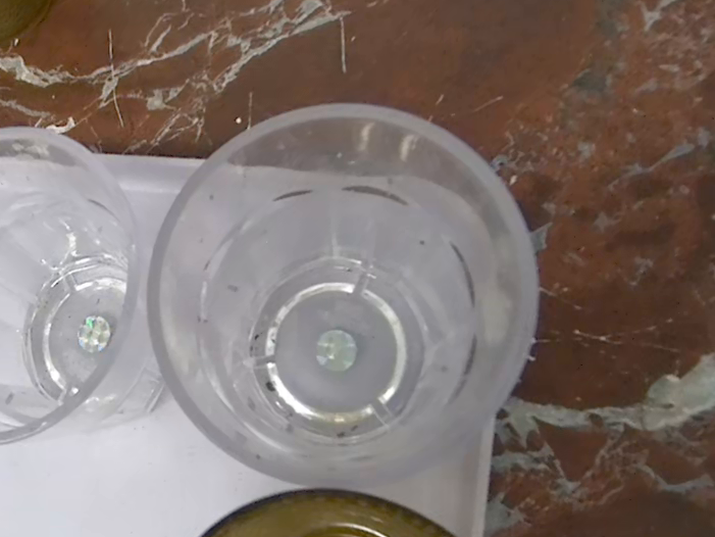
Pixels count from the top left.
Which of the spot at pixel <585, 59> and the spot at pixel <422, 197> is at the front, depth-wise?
The spot at pixel <422, 197>

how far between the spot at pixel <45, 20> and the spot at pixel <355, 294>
Approx. 18.2 cm

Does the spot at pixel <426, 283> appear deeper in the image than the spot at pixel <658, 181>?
Nope

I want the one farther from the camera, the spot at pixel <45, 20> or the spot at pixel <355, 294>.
The spot at pixel <45, 20>

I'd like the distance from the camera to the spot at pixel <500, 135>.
Approx. 27.6 cm

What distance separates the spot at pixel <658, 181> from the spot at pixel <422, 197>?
Approx. 10.4 cm

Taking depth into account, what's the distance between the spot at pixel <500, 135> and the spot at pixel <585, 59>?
Approx. 3.5 cm

